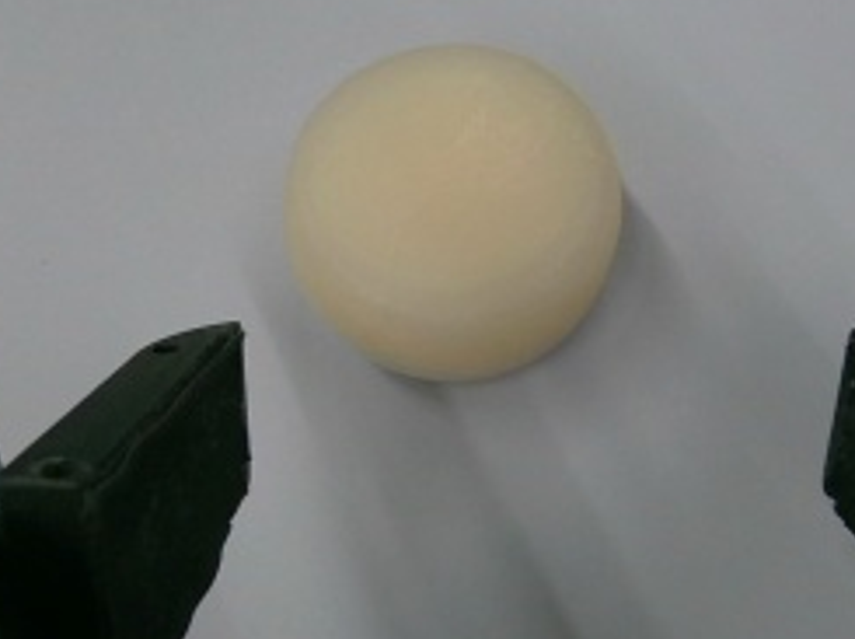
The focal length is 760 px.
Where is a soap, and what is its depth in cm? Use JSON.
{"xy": [451, 211], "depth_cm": 13.2}
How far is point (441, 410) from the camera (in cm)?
15.9
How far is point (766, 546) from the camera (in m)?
0.15
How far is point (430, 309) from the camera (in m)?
0.13
